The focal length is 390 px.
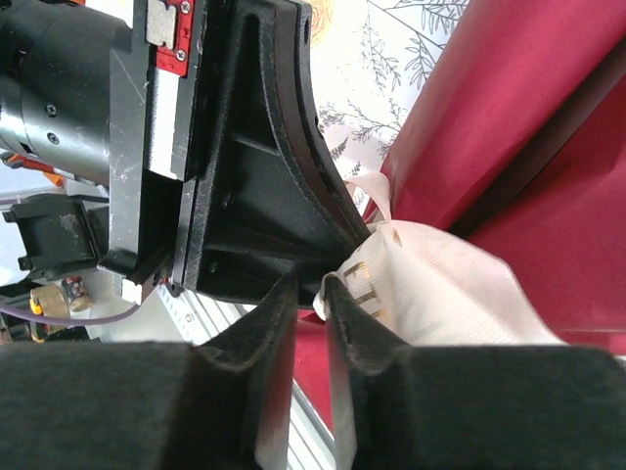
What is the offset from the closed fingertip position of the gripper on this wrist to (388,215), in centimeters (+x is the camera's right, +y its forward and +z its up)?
(3.1, 0.3, 2.6)

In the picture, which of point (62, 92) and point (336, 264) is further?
point (336, 264)

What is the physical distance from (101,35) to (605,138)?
0.152 metres

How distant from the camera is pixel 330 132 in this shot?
10.09 inches

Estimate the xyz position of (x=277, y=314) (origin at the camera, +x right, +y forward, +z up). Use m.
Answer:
(-0.010, 0.100, -0.021)

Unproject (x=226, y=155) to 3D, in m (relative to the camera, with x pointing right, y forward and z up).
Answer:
(-0.027, 0.117, 0.024)

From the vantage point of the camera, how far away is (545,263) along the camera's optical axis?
0.415 feet

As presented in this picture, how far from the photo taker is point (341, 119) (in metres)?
0.248

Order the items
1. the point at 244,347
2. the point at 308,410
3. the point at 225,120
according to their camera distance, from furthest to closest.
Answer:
the point at 308,410 → the point at 225,120 → the point at 244,347

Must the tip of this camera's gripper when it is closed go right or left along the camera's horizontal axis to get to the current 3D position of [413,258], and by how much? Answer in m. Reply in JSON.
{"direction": "right", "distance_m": 0.035}

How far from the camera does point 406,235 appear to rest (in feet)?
0.438

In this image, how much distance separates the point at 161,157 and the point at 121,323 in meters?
0.664

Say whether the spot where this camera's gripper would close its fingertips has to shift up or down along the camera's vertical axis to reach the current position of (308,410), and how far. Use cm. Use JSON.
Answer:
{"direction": "down", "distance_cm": 14.2}

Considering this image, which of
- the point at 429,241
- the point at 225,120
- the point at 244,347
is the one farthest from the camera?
the point at 429,241

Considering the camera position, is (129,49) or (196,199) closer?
(129,49)

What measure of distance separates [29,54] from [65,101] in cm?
1.6

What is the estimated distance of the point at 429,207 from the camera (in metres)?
0.155

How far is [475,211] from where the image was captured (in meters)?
0.152

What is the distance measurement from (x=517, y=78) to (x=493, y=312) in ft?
0.245

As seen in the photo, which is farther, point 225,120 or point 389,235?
point 389,235

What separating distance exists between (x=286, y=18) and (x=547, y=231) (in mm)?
102

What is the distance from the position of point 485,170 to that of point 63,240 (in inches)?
16.11

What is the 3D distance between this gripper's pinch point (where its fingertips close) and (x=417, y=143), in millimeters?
71

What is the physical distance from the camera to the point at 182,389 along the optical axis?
0.110 feet

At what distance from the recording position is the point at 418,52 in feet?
0.664

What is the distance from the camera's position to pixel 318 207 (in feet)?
0.413

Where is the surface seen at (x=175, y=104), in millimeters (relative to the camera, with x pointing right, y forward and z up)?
(-35, 96, 32)
